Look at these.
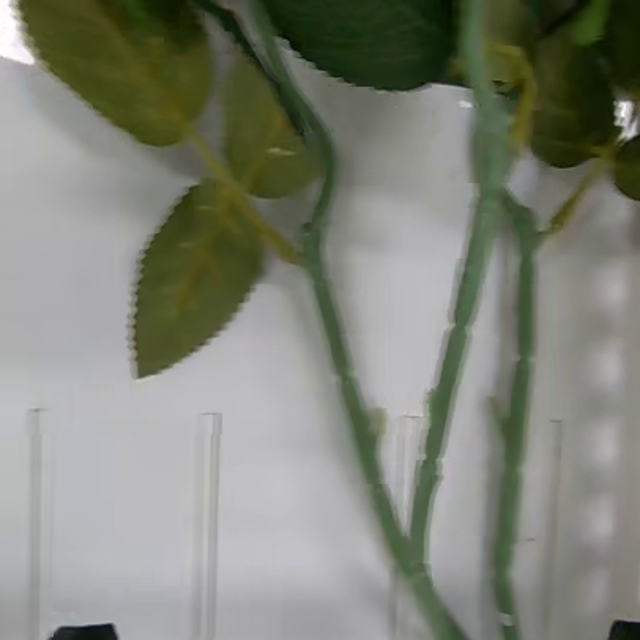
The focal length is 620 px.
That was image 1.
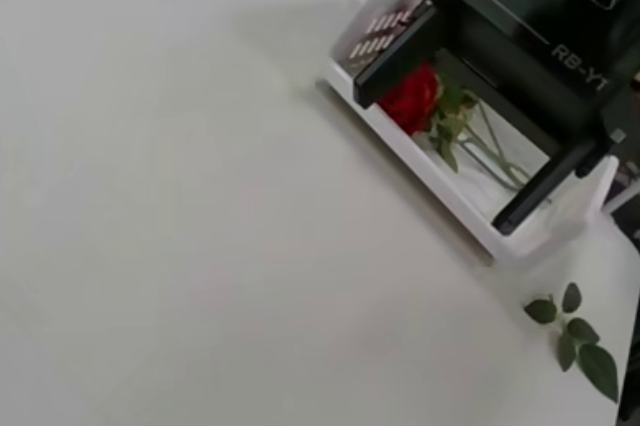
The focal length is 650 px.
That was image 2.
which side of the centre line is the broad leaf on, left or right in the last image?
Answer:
Right.
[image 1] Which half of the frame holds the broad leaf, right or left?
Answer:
Left.
